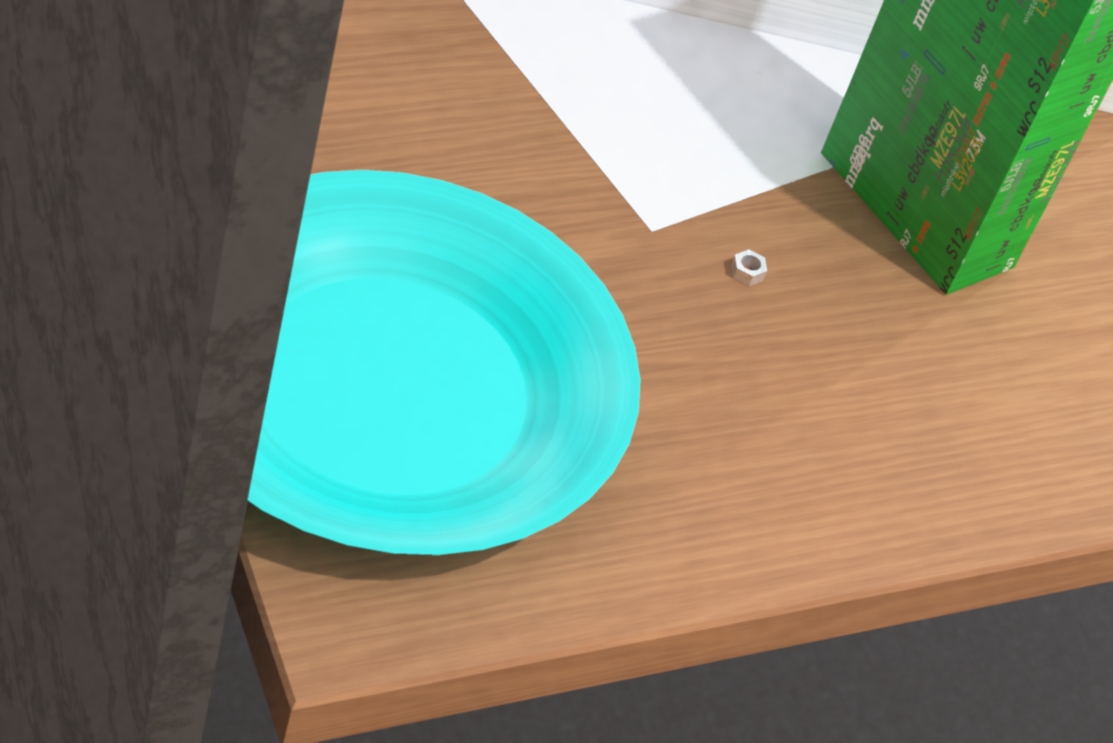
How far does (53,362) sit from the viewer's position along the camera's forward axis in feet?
2.805

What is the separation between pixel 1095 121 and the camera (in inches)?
44.33

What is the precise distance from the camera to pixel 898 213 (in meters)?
1.039

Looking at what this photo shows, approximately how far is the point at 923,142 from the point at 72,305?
380 mm

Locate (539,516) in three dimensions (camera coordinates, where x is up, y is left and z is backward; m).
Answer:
(-0.052, 0.006, -0.883)

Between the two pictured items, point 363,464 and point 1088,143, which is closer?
point 363,464

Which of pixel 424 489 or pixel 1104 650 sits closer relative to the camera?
pixel 424 489

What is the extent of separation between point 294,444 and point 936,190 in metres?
0.296

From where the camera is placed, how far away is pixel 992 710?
1766mm

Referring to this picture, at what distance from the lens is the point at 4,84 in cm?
86.8

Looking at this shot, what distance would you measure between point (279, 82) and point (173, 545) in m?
0.190

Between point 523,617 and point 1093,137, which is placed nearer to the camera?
point 523,617

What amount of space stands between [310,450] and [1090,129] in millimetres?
426

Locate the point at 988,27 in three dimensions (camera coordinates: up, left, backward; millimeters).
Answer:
(135, -170, -957)

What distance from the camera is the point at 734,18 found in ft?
3.645

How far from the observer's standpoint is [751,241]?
3.372 ft

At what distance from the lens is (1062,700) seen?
178.5cm

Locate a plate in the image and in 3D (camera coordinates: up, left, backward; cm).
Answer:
(438, 371), at (0.0, 4.5, -94.0)
